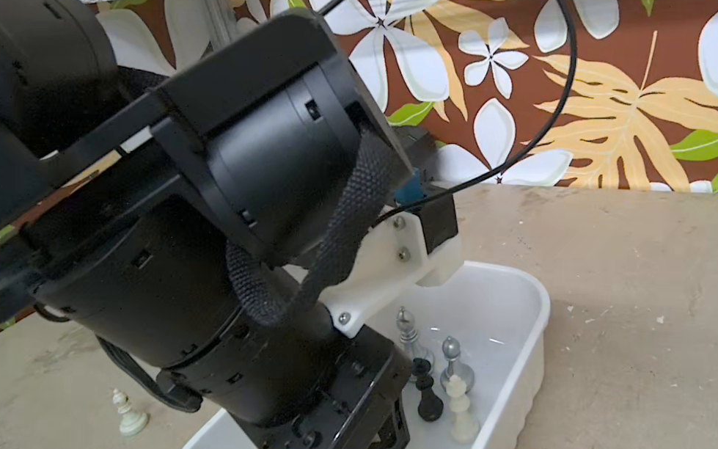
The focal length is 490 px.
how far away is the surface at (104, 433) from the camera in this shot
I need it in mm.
449 mm
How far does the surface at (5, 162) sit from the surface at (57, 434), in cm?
40.0 cm
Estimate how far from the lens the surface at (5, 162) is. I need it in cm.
14.5 cm
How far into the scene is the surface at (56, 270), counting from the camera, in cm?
17.1 cm
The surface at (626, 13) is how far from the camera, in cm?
50.7 cm
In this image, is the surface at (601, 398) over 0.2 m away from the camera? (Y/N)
Y
